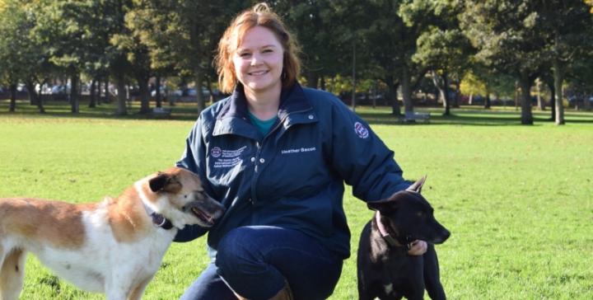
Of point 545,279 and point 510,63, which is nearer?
point 545,279

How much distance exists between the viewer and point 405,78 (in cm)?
4838

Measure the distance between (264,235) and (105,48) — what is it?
149 feet

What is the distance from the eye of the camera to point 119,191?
11555mm

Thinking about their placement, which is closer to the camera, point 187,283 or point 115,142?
point 187,283

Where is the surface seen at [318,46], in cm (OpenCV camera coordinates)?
(154, -730, 4666)

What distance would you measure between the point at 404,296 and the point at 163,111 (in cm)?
4259

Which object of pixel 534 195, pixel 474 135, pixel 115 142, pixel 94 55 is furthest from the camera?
pixel 94 55

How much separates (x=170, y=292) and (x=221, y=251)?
1.78 metres

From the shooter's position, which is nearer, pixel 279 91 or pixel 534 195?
pixel 279 91

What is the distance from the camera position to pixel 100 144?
22.0m

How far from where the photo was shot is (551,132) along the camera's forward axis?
31.6 metres

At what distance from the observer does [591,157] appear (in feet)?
62.9

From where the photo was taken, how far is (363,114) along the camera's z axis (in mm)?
53031

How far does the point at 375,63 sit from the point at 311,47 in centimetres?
594

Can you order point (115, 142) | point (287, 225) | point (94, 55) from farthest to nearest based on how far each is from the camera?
point (94, 55) > point (115, 142) > point (287, 225)

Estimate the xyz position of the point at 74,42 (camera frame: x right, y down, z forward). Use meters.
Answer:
(-16.10, -7.79, 47.91)

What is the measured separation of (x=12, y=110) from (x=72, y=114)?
25.1 ft

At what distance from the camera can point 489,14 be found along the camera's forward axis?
3659 centimetres

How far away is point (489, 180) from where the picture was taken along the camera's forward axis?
13.8 meters

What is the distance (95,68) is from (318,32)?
1554 centimetres

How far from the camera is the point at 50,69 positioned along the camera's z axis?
49.8 metres

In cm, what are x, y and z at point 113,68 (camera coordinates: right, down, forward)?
(-1307, -579, 4712)
